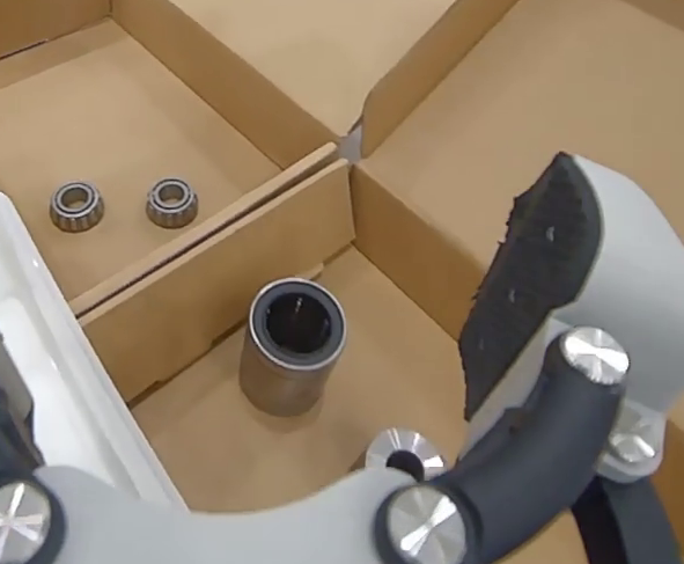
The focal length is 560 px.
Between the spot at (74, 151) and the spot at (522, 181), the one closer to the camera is the spot at (522, 181).
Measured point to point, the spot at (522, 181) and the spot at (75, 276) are 29.2 centimeters apart.
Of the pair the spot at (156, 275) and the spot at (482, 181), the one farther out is the spot at (482, 181).
